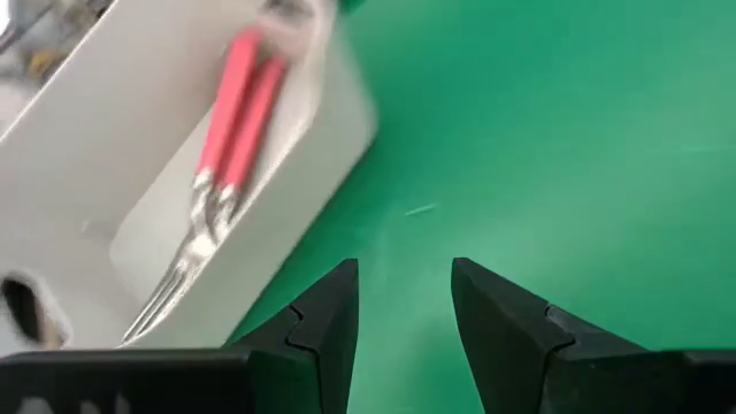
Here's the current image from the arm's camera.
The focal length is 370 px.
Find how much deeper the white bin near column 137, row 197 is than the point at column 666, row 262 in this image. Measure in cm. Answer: 11.6 centimeters.
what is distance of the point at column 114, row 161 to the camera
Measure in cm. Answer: 25.0 centimeters.
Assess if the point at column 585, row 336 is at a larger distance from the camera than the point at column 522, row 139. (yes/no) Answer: No.
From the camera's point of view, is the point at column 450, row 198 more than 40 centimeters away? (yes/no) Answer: No.
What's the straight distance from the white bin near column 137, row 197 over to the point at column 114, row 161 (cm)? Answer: 3.1 centimeters.
